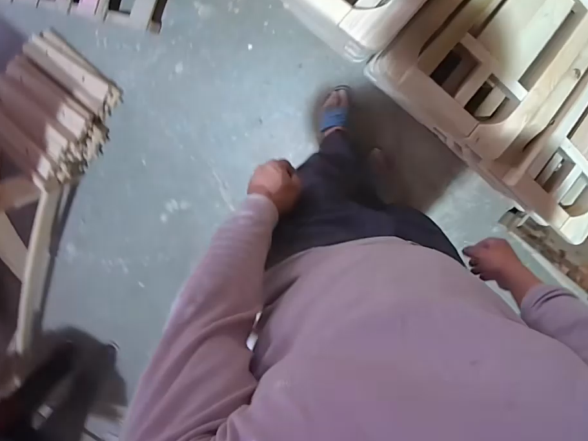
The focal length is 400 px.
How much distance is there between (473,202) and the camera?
1.225m

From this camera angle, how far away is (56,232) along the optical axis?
1458 mm

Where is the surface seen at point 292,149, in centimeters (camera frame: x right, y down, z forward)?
(-0.4, -22.4, 124.5)

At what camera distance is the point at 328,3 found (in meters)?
0.542

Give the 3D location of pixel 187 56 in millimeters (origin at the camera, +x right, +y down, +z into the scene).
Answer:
(-369, -523, 1199)

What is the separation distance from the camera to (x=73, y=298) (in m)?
1.457

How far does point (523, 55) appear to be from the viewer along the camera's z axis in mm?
599

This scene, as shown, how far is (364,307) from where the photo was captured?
31.6 cm

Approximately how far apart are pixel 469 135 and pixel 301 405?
58.2 centimetres

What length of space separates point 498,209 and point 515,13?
2.705 feet

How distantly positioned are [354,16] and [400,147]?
0.666 meters

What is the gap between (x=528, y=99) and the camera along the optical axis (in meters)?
0.603

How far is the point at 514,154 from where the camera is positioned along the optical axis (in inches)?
27.88

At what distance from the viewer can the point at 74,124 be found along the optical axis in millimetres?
1132

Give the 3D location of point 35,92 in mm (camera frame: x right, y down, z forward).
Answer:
(-927, -394, 1121)
